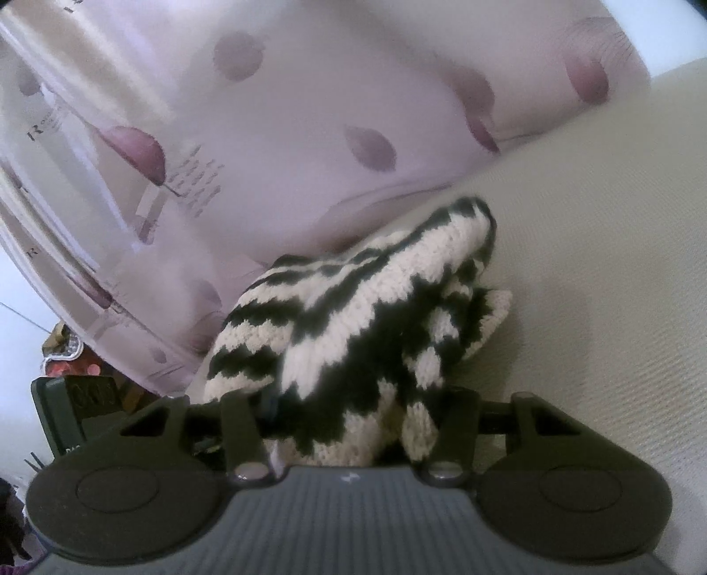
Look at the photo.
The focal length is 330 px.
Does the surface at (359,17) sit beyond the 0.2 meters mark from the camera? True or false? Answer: True
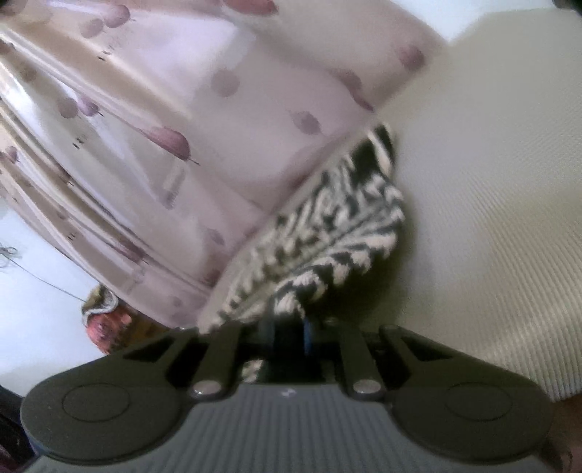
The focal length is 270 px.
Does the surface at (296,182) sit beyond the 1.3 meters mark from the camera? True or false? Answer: False
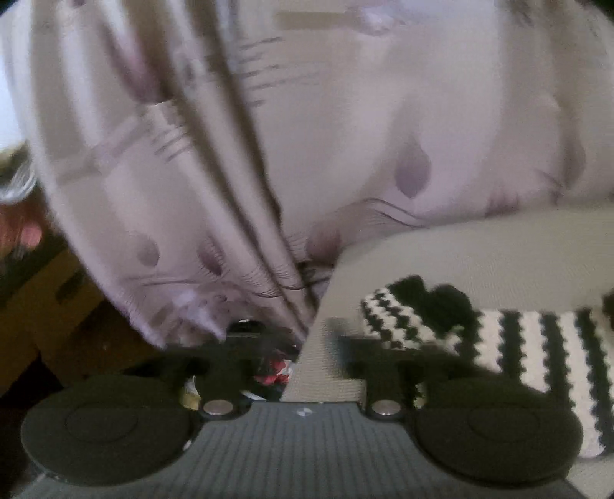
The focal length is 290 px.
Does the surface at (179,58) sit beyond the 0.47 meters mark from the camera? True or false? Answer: False
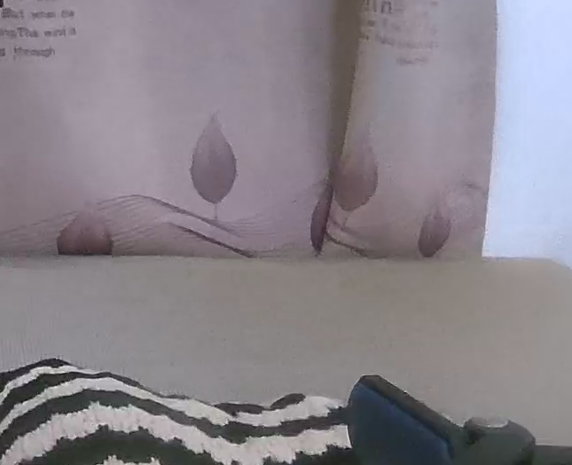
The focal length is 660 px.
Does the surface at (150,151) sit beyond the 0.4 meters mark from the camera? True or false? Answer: True
